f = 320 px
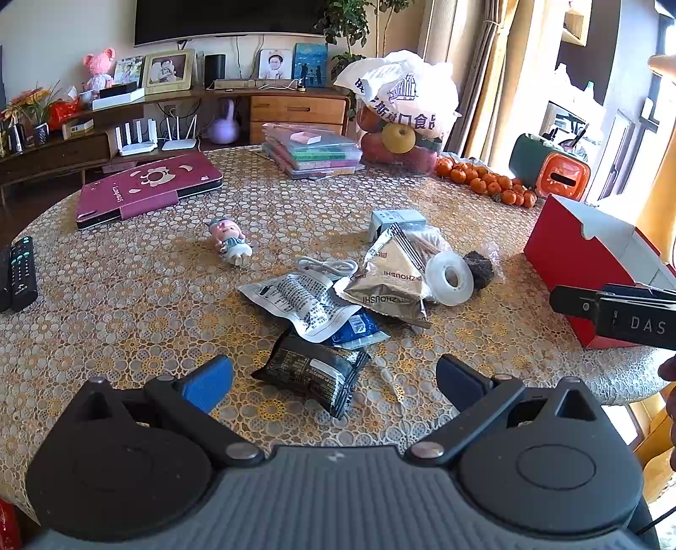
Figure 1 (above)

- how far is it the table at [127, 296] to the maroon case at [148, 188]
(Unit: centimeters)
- 23.2cm.
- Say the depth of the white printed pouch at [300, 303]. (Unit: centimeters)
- 26.5cm.
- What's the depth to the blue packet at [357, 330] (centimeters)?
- 26.7cm.
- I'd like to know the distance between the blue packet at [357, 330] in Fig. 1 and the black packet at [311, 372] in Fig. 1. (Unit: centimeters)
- 6.6cm.
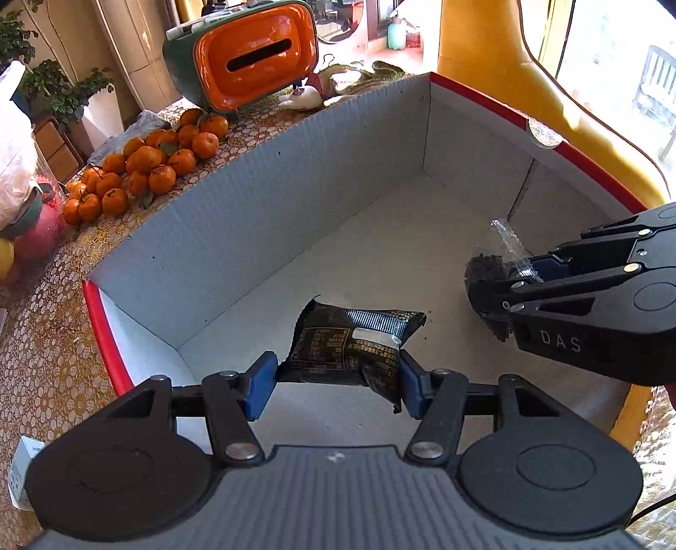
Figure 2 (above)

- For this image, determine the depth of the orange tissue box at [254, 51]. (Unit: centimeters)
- 32.5cm.
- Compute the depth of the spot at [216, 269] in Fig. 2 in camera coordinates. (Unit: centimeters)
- 19.8cm.
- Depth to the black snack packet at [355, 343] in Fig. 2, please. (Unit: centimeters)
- 13.5cm.
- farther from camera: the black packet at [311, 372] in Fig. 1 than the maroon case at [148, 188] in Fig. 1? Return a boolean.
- False
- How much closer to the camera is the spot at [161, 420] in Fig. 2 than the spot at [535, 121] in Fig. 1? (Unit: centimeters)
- 129.4cm.
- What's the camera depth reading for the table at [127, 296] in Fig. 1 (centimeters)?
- 28.1cm.
